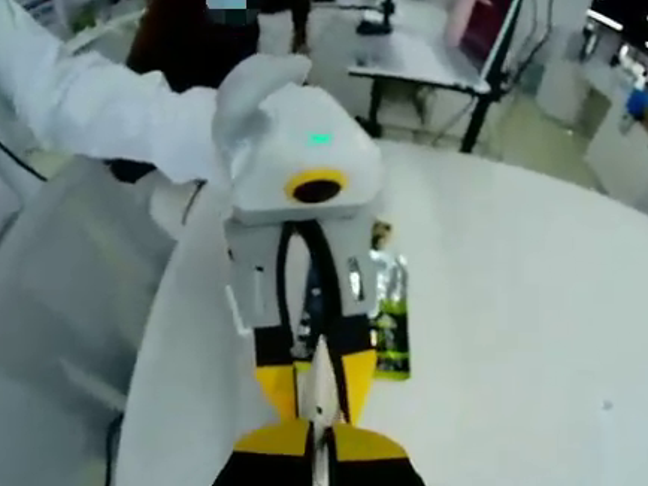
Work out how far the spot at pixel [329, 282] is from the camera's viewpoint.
Measured from the camera, the spot at pixel [329, 282] is 188 millimeters away.
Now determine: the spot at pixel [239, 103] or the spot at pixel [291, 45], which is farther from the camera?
Of the spot at pixel [239, 103] and the spot at pixel [291, 45], the one sitting further away is the spot at pixel [291, 45].
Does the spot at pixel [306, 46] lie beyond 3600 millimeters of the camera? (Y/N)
N.
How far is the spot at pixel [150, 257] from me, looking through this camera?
The spot at pixel [150, 257] is at a depth of 373 millimeters.
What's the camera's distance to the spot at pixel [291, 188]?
The depth of the spot at pixel [291, 188] is 140 millimeters.
